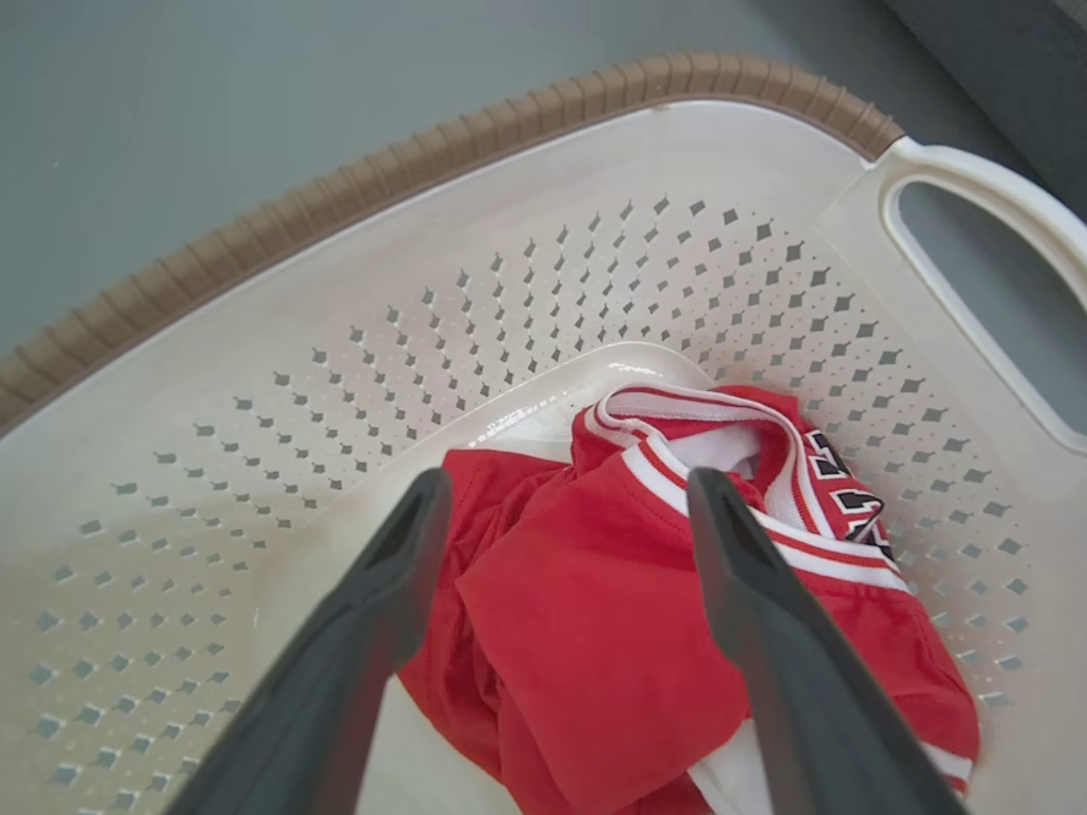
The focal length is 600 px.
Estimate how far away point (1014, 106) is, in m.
0.297
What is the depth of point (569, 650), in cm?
18.5
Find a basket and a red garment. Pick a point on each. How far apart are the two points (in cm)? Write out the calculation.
Basket: at (103, 528), depth ≈ 16.6 cm
Red garment: at (571, 682), depth ≈ 18.3 cm
Gap across the image ≈ 14.3 cm
Depth gap = 18.3 - 16.6 = 1.7 cm
Straight-line distance = sqrt(gap across the image^2 + depth gap^2) = sqrt(14.3^2 + 1.7^2) = 14.4 cm
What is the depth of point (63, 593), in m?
0.155
